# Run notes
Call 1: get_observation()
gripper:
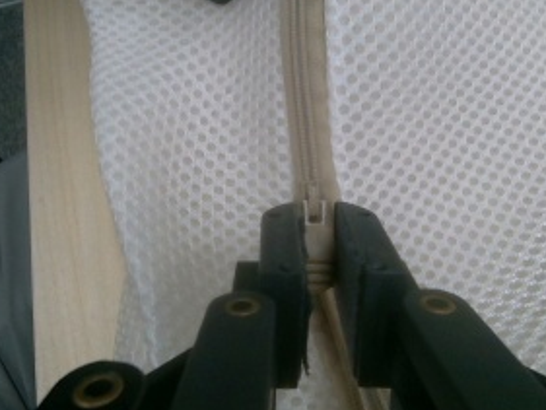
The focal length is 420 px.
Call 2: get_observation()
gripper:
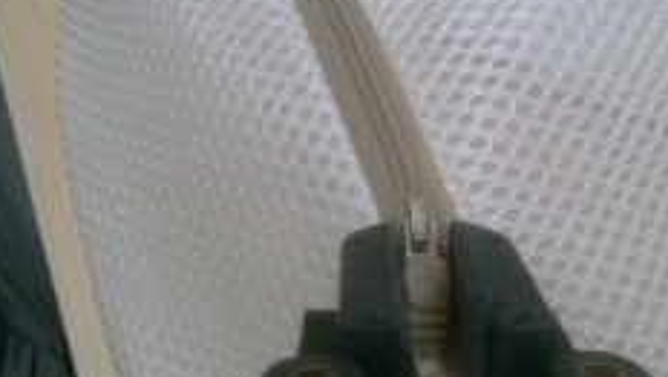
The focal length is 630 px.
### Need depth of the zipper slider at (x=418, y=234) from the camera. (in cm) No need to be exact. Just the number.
11

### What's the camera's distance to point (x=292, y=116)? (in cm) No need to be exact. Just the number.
13

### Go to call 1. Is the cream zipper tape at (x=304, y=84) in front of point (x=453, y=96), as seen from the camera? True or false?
true

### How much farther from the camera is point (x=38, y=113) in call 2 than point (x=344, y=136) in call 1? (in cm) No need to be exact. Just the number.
8

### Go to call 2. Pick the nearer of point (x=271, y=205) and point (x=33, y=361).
point (x=271, y=205)

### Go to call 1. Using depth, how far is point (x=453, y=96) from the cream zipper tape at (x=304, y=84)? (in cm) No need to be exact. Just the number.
6

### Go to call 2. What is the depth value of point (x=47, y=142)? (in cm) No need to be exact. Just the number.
19

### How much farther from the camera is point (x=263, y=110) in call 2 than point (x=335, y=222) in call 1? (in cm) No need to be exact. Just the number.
4

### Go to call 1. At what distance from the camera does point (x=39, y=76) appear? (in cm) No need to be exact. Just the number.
17

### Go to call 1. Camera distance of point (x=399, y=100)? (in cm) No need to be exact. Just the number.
14

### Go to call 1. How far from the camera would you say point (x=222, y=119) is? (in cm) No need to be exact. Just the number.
14

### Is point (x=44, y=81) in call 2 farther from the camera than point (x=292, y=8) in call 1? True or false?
true

